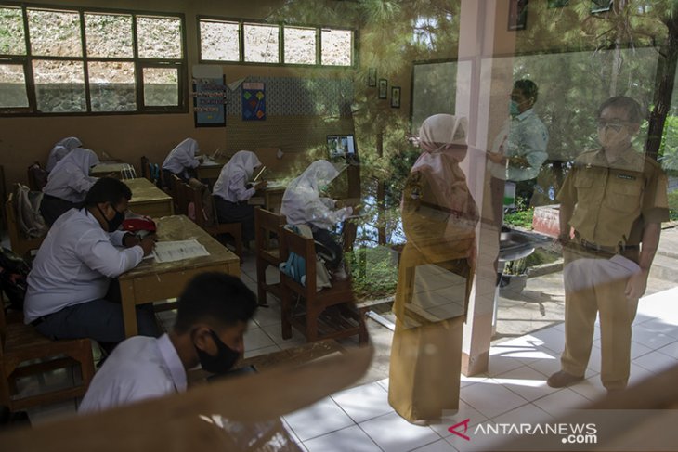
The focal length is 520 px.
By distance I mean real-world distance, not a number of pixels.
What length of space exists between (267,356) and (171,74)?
4.56 meters

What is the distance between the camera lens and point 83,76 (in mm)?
4527

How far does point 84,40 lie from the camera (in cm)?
445

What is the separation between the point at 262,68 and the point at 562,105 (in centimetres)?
345

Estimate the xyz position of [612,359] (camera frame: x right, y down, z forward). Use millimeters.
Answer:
(776, 379, 1486)

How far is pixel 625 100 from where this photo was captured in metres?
1.80

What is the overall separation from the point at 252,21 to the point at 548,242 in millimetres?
3782

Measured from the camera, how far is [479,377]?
1.98 m

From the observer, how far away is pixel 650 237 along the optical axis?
1.71 metres

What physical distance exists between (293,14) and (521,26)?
3245 millimetres

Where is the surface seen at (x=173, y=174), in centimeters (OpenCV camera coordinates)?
(-132, -41, 418)

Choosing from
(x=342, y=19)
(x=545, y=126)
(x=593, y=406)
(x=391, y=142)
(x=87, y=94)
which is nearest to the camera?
(x=593, y=406)

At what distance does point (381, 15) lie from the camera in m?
2.87

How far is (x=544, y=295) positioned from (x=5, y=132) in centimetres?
428

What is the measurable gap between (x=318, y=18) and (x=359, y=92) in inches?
35.2

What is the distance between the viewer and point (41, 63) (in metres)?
4.35

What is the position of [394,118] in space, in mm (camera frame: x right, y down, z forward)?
(306, -596, 2898)

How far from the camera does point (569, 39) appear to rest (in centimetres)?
218

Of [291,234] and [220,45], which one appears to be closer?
[291,234]

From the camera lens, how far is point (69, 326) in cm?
171

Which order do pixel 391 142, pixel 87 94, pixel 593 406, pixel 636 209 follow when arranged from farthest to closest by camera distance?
1. pixel 87 94
2. pixel 391 142
3. pixel 636 209
4. pixel 593 406

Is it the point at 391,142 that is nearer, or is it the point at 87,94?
the point at 391,142

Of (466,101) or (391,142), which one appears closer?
(466,101)
